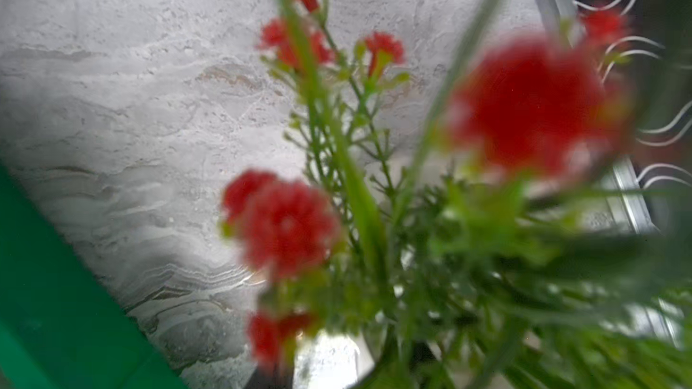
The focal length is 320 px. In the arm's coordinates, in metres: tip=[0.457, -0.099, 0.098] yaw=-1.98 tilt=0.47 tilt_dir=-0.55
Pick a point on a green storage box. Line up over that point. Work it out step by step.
Green storage box: pixel (56, 364)
Spot straight below the gripper: (342, 269)
Error right in the image ≈ -0.109 m
Error up in the image ≈ -0.018 m
Image right, in the arm's axes = (cos(yaw), sin(yaw)) = (cos(-1.98), sin(-1.98)) = (-0.398, -0.917)
Image up, in the arm's axes = (-sin(yaw), cos(yaw)) = (0.917, -0.398)
Move = error right × image right + error up × image up = -0.109 × (-0.398, -0.917) + (-0.018) × (0.917, -0.398) = (0.027, 0.107) m
New position = tip + move = (0.457, -0.099) + (0.027, 0.107) = (0.484, 0.008) m
Length of the move = √(0.027² + 0.107²) = 0.110 m
Already lined up (within 0.02 m)? 0.110 ≥ 0.02, so no
